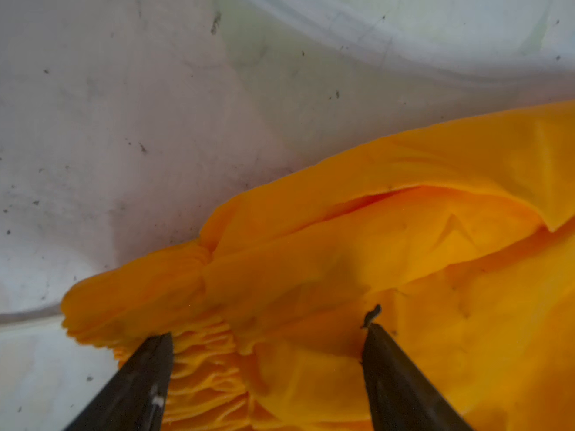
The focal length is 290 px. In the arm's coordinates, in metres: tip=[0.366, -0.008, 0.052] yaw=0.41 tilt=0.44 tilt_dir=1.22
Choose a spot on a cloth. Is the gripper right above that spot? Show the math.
Cloth: at (565, 271)
Going straight down, the gripper lands at: (237, 282)
Offset right in the picture ≈ 0.147 m
Offset up in the picture ≈ 0.002 m
Picture right, in the arm's axes = (cos(yaw), sin(yaw)) = (cos(0.41), sin(0.41)) = (0.917, 0.399)
Picture up, in the arm's axes = (-sin(yaw), cos(yaw)) = (-0.399, 0.917)
Move = offset right × picture right + offset up × picture up = 0.147 × (0.917, 0.399) + 0.002 × (-0.399, 0.917) = (0.134, 0.060) m
Goal = tip + move = (0.366, -0.008) + (0.134, 0.060) = (0.500, 0.052) m
Length of the move = √(0.134² + 0.060²) = 0.147 m
Lined up (within 0.02 m)? 0.147 ≥ 0.02, so no
